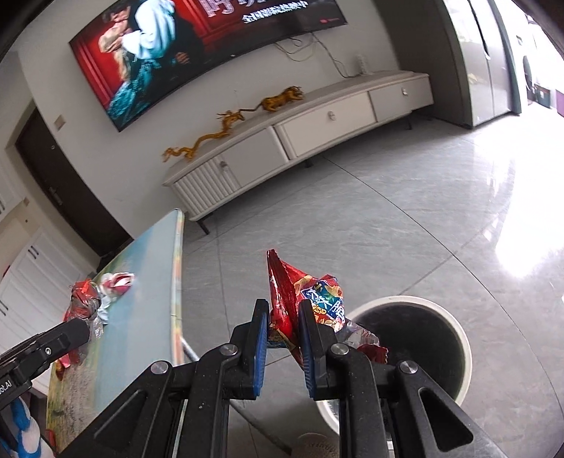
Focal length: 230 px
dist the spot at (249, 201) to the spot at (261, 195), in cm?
8.5cm
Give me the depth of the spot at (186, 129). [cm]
118.3cm
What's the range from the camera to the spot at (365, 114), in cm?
114.9cm
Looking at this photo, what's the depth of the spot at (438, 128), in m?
1.166m
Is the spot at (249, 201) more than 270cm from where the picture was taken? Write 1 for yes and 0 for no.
0
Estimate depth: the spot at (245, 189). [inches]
47.9in
